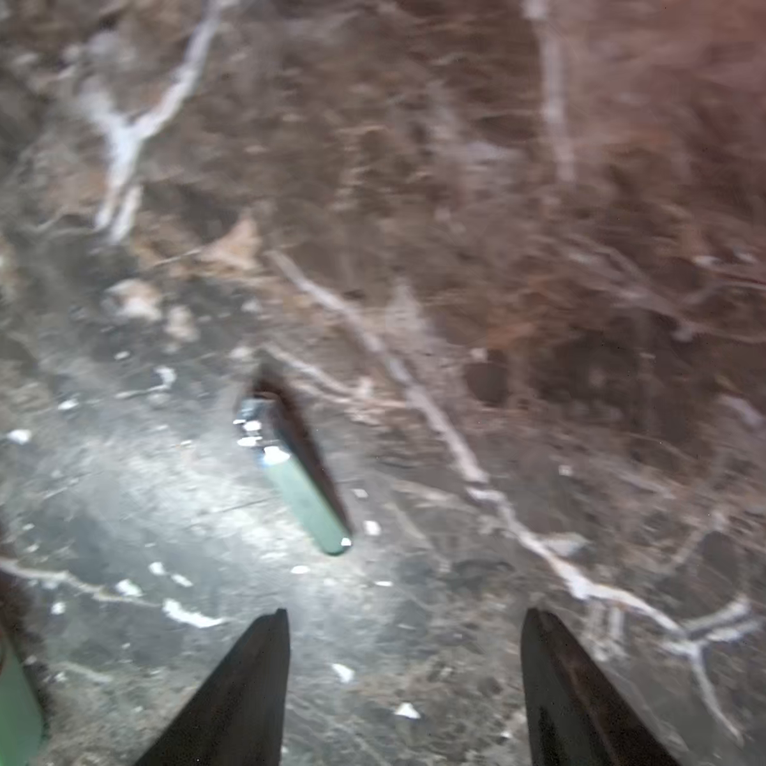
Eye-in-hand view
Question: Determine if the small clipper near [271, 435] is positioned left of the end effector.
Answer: yes

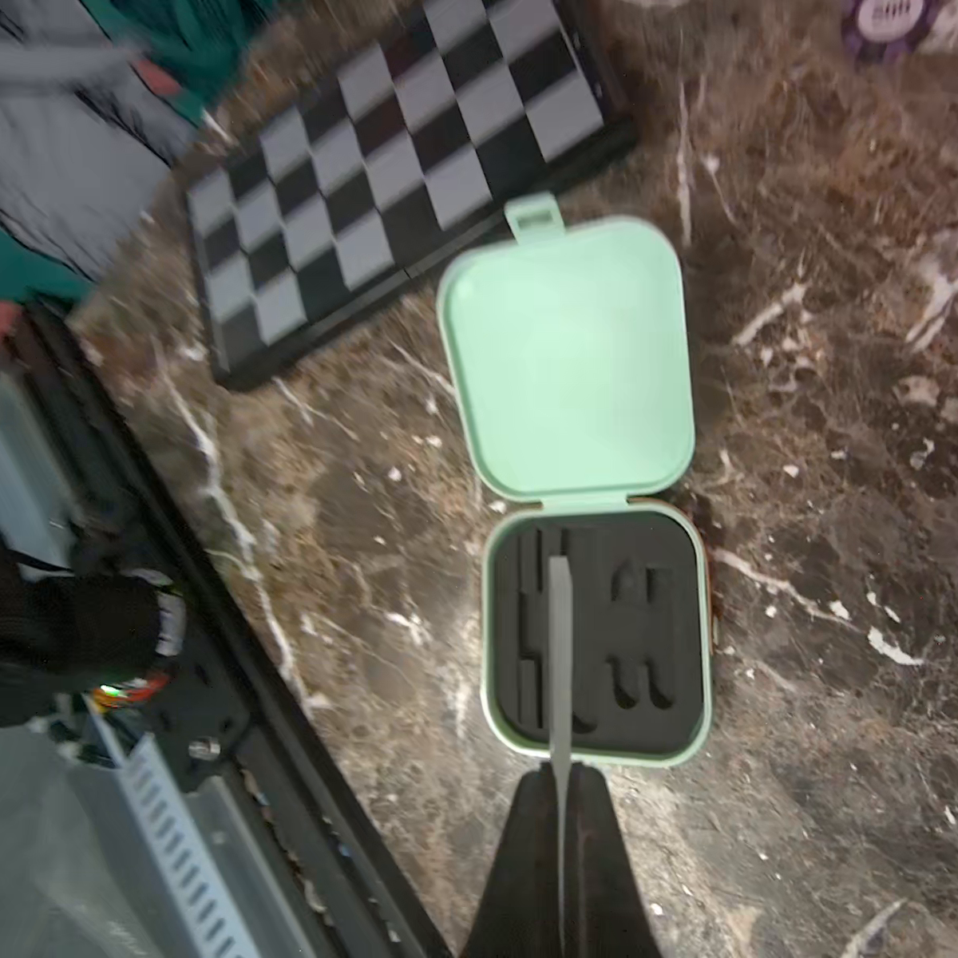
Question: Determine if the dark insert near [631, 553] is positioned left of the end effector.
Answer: no

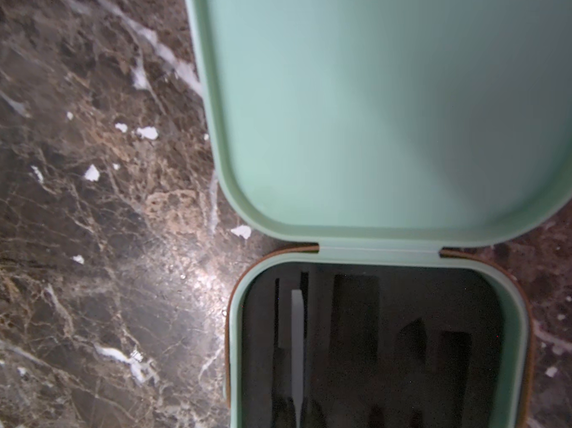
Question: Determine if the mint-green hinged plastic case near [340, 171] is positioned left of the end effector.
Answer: no

